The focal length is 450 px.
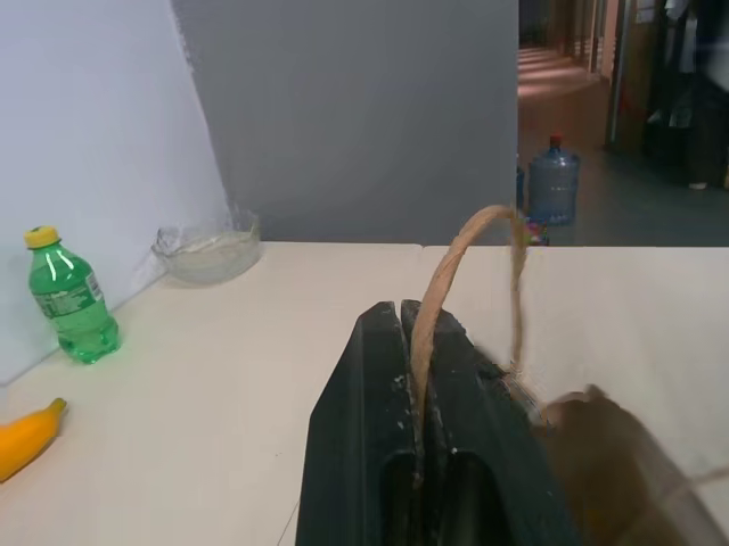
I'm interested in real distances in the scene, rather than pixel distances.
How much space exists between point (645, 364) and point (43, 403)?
59.3cm

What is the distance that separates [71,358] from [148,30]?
49.5cm

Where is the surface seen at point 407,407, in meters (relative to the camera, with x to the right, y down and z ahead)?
(0.006, 0.018, 0.061)

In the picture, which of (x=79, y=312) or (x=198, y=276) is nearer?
(x=79, y=312)

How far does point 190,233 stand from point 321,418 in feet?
2.527

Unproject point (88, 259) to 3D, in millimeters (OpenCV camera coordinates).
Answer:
(-372, -25, 604)

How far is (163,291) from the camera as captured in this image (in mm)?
671

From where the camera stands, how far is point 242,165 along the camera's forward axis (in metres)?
0.829

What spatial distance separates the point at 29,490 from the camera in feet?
1.213

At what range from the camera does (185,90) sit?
0.755m

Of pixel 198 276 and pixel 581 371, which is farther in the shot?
pixel 198 276

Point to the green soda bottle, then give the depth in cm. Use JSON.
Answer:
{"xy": [70, 300], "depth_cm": 49.2}

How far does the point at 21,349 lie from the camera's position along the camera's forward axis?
52.4cm

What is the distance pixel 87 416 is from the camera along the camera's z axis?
44.1 cm

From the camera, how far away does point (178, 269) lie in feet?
2.143

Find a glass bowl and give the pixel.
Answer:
(206, 245)

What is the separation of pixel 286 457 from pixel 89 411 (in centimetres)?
22.9

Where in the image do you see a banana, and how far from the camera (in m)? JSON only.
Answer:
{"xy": [24, 438], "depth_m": 0.390}

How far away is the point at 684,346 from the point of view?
415 millimetres

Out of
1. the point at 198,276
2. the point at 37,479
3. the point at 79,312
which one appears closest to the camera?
the point at 37,479
